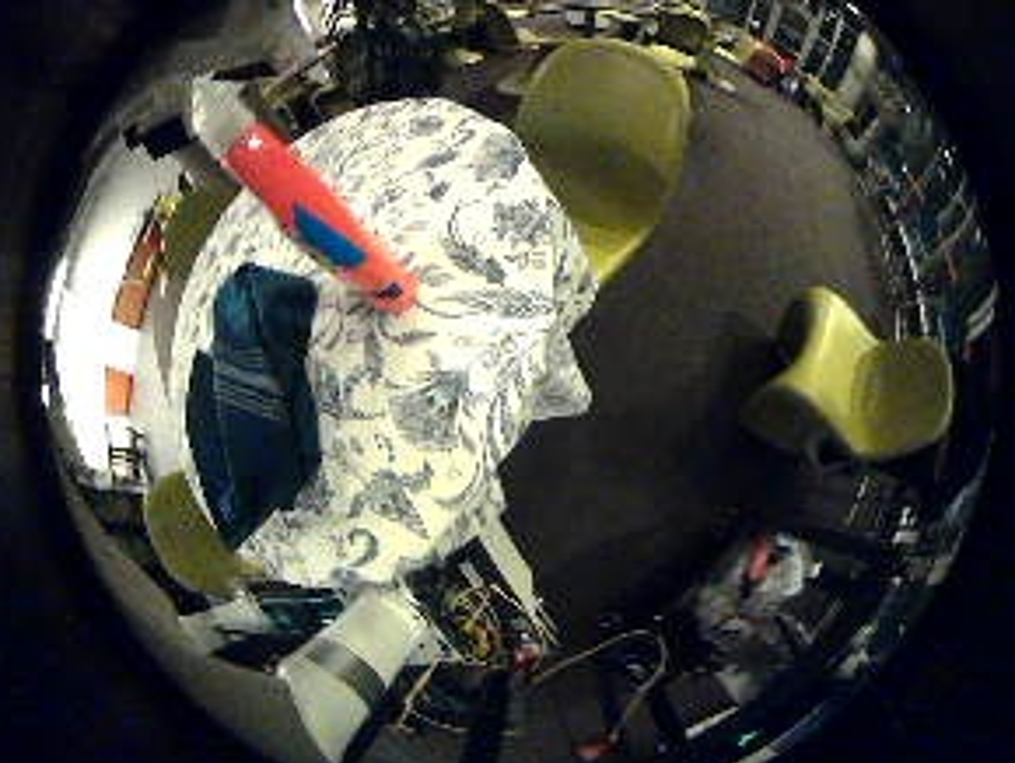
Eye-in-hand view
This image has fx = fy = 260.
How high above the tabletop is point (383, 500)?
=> It's 0.0 centimeters up.
